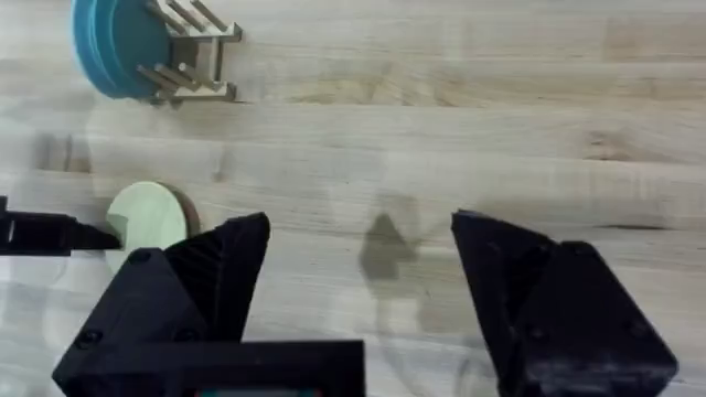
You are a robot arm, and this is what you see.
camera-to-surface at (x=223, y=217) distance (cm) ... 43.5
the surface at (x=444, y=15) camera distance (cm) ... 40.7
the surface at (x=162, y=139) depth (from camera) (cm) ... 45.9
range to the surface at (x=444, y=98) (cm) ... 39.9
